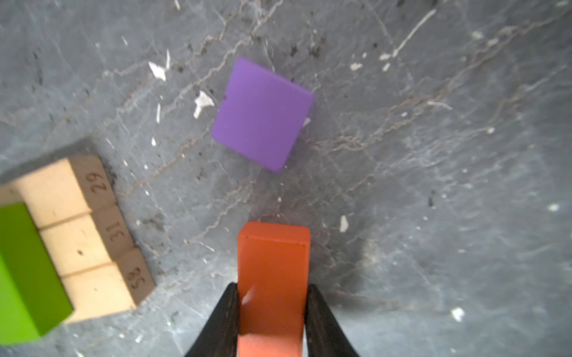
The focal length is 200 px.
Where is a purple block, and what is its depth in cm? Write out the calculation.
Position in the image: (265, 107)
Opposite edges: (224, 98), (298, 133)
Apparent size = √((298 - 224)² + (133 - 98)²) = 82 px
Actual size ≈ 2.9 cm
Depth = focal length · actual size / apparent size = 200 · 2.9 / 82 = 7.1 cm
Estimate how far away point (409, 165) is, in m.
0.08
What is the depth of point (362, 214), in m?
0.09
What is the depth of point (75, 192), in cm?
9.1
